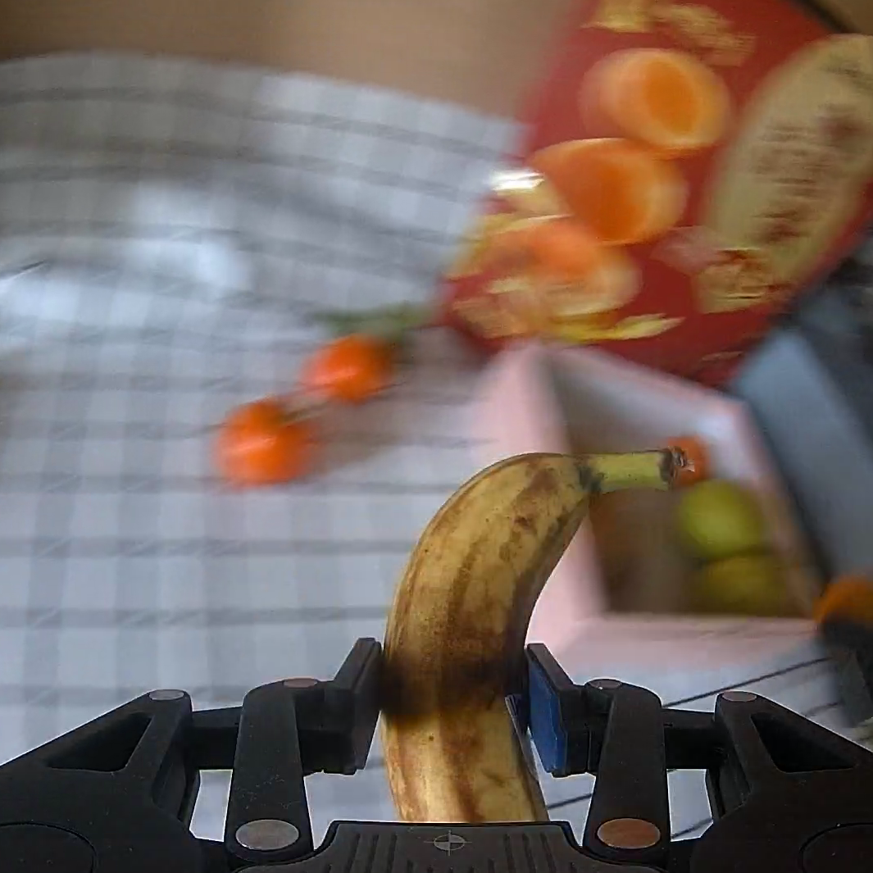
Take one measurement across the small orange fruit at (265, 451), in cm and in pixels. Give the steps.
Physical size ≈ 4.4 cm
Edges: (255, 402), (272, 484)
Size in pixels = sqrt((272 - 255)^2 + (484 - 402)^2) = 84 px
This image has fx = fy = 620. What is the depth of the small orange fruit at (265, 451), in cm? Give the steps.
Distance from the camera = focal length * physical size / size in pixels = 620 * 4.4 / 84 = 32.5 cm
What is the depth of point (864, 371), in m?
0.441
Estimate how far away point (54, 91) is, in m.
0.269
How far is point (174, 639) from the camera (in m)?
0.257
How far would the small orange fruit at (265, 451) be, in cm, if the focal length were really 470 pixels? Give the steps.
Distance from the camera = focal length * physical size / size in pixels = 470 * 4.4 / 84 = 24.6 cm
